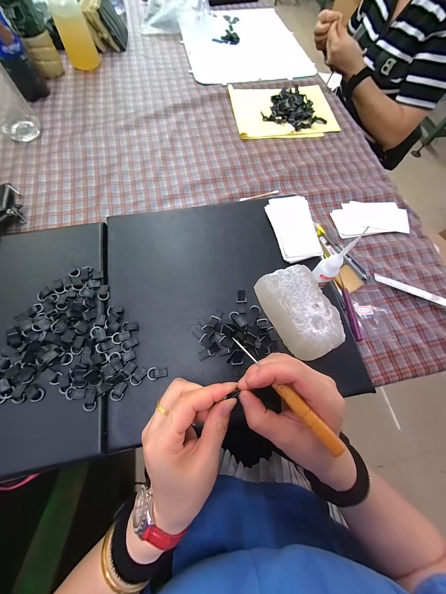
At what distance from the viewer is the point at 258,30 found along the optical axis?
1.918 ft

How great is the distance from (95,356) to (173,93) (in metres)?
0.565

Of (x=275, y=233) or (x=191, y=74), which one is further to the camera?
(x=191, y=74)

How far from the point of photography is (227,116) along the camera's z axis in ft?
1.464

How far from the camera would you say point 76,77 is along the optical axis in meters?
0.478

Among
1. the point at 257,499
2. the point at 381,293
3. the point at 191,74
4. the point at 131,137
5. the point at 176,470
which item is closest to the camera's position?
the point at 176,470

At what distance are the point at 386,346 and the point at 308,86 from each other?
1.881ft

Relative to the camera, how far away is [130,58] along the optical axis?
0.514 metres

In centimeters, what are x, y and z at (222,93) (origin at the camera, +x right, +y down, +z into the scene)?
(-0.2, -44.3, 46.5)

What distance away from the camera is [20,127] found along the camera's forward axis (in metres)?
0.398

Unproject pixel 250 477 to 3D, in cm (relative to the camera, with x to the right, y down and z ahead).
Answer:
(4.3, 27.8, 33.0)

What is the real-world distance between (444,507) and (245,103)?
158.6 cm

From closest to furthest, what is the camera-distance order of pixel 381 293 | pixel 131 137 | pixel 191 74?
pixel 381 293
pixel 131 137
pixel 191 74

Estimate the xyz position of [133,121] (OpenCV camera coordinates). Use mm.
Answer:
(-176, -347, 424)

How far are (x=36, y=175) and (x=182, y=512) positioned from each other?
1.720 ft

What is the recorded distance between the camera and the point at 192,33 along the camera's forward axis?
1.850 ft

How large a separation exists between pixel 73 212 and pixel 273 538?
54.2 centimetres

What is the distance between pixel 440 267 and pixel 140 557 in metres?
0.521

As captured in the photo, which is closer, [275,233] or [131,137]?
[275,233]

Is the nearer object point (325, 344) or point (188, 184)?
point (325, 344)

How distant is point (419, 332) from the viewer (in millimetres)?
300

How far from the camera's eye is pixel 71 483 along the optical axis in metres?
0.482

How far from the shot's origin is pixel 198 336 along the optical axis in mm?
266
